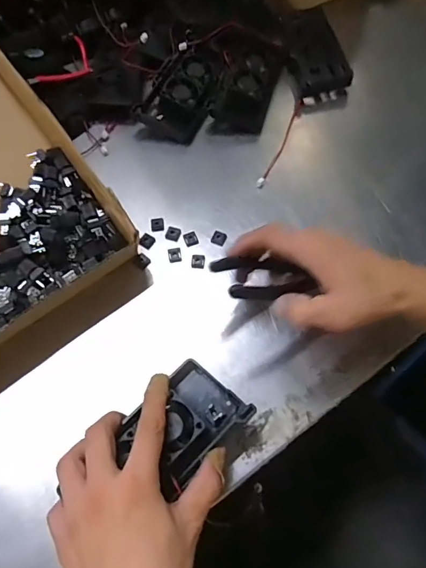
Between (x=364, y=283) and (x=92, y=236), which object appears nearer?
(x=364, y=283)

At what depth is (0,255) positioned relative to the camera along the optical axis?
0.393 meters

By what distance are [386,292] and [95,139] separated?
365 millimetres

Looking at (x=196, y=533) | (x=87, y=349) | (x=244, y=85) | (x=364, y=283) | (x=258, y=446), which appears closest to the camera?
(x=196, y=533)

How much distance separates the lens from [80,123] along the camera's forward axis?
0.494m

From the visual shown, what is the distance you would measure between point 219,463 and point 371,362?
157mm

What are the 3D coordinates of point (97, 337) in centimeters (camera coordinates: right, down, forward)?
(-11.0, 5.1, 40.5)

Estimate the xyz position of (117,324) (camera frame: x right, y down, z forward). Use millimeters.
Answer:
(-92, 39, 409)

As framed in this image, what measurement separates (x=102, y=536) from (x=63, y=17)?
56.3cm

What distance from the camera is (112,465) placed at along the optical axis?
0.966ft

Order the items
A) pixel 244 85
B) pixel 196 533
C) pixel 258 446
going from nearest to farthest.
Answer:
pixel 196 533
pixel 258 446
pixel 244 85

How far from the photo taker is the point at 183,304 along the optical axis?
16.21 inches

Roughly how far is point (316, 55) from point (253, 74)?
9.7 cm

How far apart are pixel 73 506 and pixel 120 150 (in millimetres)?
367

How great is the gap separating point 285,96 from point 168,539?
0.500 metres

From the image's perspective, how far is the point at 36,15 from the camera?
1.686 feet

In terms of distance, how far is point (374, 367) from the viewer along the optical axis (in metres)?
0.364

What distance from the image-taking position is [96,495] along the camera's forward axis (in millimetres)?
282

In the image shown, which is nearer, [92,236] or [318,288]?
[318,288]

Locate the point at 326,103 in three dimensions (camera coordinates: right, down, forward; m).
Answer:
(0.143, -0.226, 0.527)

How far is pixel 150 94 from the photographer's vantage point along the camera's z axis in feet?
1.623

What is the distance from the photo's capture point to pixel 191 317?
41.1 centimetres

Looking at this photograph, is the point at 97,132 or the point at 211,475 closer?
the point at 211,475
